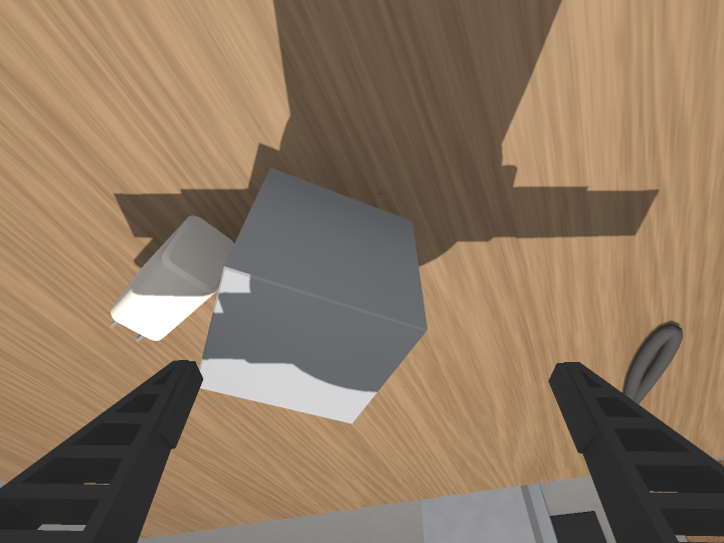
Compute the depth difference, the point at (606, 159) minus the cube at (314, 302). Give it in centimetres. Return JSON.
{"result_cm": 3.5}
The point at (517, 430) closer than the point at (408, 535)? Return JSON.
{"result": true}
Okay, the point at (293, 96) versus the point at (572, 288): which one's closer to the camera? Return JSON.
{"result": "point at (293, 96)"}
